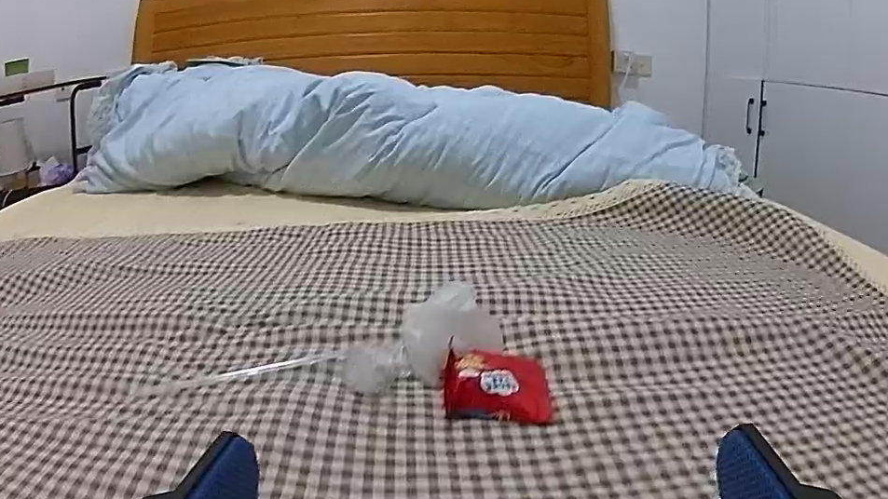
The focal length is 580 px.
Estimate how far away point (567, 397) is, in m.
0.405
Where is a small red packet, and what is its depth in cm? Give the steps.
Position in the image: (480, 382)
Opposite edges: (443, 382), (548, 390)
Size in pixels = sqrt((548 - 443)^2 + (390 - 382)^2) = 105 px
Actual size: about 7.5 cm
Depth = focal length * actual size / size in pixels = 580 * 7.5 / 105 = 41.4 cm
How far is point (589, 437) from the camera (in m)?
0.363
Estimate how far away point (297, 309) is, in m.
0.524
